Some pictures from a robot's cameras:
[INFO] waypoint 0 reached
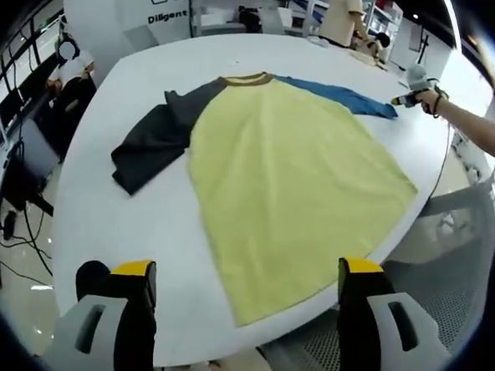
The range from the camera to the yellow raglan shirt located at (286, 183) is 22.0 cm.
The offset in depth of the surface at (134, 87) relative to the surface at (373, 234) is 17.3 cm.
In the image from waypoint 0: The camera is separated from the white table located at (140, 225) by 17.9 cm.
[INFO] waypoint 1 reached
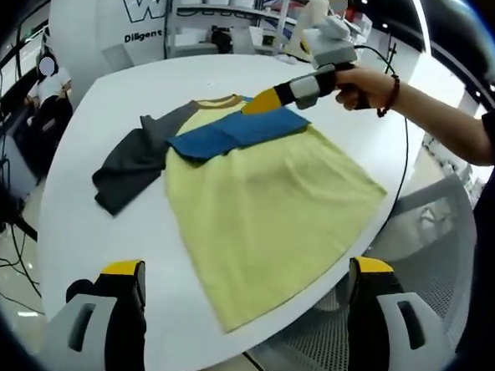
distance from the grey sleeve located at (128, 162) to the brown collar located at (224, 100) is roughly 28.3 cm
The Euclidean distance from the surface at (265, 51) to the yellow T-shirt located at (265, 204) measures 268.0 cm.
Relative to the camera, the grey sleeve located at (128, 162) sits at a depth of 23.6 cm.
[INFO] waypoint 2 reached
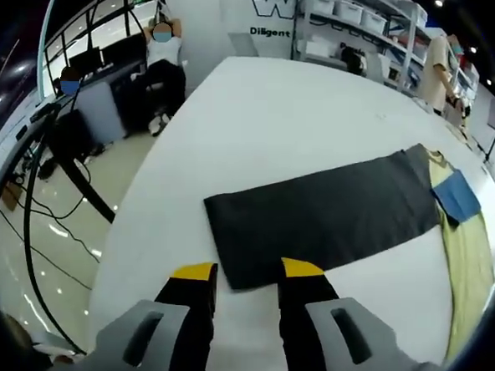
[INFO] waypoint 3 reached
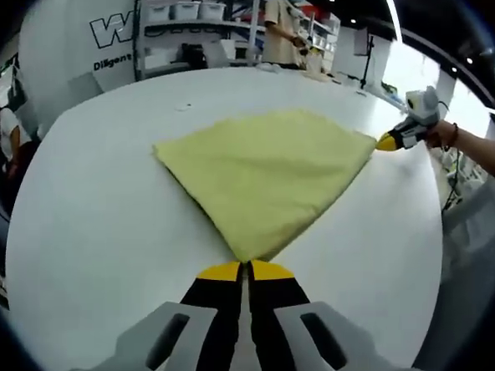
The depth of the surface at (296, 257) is 14.1 cm.
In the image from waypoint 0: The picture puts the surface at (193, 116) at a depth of 27.3 cm.
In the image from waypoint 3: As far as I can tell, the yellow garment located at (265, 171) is 20.4 cm from the camera.
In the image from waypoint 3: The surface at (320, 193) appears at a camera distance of 19.1 cm.
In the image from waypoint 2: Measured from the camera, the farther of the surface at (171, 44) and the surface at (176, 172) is the surface at (171, 44).
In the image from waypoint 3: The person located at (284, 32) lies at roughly 98.5 cm from the camera.
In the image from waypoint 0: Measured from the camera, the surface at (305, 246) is 17.9 cm away.
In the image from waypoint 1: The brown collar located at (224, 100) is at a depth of 41.2 cm.
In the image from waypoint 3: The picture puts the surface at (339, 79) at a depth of 144.7 cm.
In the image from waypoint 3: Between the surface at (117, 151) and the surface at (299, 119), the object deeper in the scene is the surface at (299, 119).
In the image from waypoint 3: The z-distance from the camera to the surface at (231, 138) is 25.5 cm.
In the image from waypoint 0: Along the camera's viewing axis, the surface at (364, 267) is 8.0 cm out.
